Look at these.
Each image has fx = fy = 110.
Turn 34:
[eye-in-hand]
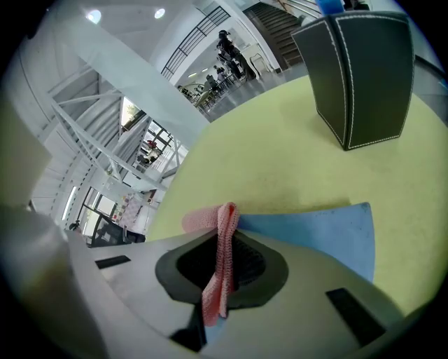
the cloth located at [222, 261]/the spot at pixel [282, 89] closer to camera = the cloth located at [222, 261]
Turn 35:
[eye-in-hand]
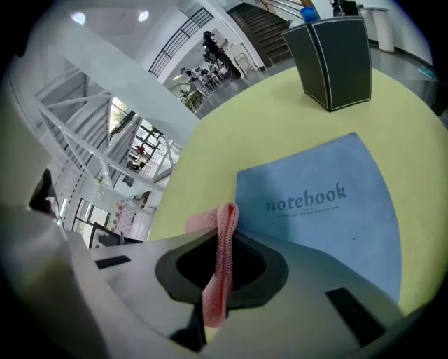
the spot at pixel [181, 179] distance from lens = 267 millimetres
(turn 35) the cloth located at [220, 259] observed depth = 77 millimetres
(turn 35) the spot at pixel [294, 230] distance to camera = 71 millimetres
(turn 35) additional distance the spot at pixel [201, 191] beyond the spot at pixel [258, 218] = 98 millimetres
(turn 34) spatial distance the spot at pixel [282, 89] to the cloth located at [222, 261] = 354 millimetres
